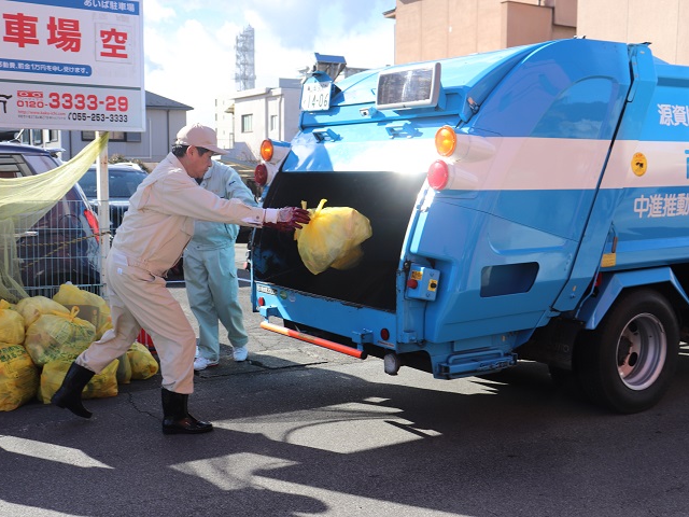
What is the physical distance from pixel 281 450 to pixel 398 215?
5.60ft

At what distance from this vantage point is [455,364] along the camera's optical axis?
4613 mm

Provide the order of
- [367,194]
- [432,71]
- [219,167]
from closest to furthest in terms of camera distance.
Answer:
1. [432,71]
2. [367,194]
3. [219,167]

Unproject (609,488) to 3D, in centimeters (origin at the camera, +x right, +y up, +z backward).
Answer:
(138, -120, -417)

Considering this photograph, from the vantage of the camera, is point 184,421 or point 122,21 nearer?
point 184,421

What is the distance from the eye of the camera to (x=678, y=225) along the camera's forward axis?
5501 mm

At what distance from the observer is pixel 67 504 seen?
152 inches

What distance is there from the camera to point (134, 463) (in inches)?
174

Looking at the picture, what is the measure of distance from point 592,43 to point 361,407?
2814 mm

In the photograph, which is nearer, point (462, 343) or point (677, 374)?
point (462, 343)

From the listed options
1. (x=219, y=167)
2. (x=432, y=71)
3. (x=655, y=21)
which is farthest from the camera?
(x=655, y=21)

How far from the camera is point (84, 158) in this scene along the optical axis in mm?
6430

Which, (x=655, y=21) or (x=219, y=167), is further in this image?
(x=655, y=21)

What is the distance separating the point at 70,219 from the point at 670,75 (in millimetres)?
4686

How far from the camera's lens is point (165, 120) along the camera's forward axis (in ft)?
135

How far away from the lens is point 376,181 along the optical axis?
5.36m

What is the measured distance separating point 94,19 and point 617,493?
17.1 ft

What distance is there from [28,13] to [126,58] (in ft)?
2.72

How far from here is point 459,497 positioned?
403 cm

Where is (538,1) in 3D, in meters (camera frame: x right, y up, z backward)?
(5.41, 7.15, -22.31)

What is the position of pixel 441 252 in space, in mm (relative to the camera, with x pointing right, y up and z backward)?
(525, 32, -4315)

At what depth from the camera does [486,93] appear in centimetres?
452

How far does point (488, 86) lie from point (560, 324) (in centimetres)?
167
